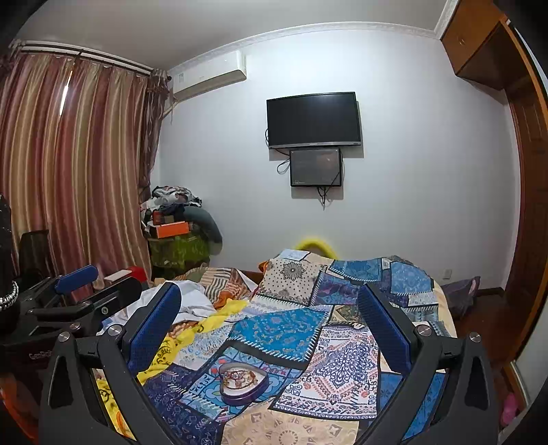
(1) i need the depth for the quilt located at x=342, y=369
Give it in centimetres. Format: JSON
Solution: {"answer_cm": 32}
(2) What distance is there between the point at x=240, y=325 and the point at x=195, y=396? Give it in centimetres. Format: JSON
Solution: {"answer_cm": 25}
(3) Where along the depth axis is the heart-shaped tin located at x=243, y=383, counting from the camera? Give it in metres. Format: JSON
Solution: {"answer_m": 0.32}
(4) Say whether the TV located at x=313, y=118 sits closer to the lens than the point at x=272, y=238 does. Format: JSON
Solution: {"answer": true}
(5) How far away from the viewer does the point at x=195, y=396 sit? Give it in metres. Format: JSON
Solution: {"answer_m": 0.29}
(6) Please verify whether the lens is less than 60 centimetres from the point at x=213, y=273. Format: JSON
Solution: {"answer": false}
